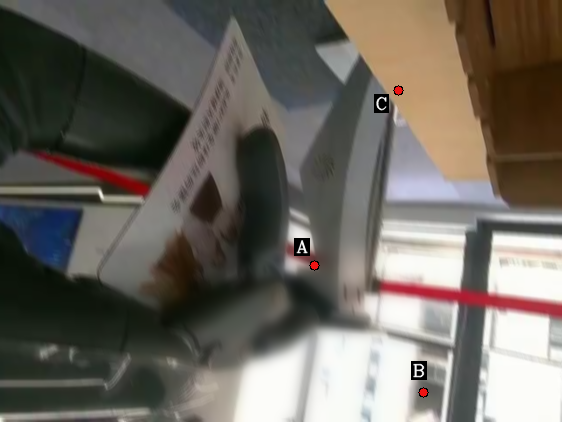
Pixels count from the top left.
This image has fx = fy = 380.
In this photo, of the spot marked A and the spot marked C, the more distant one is the spot marked A.
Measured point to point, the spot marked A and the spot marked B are 8.7 ft apart.
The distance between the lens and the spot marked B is 10.7 ft.
